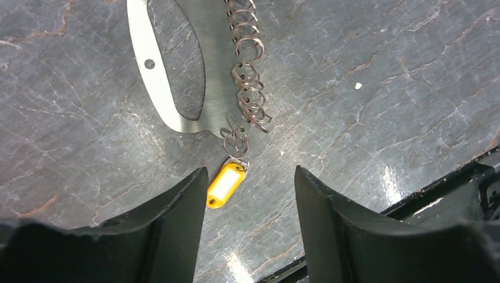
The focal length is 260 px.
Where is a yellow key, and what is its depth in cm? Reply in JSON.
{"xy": [228, 180], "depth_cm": 23.4}
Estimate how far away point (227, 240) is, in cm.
25.6
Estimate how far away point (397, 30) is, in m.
0.24
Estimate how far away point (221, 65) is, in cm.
21.2
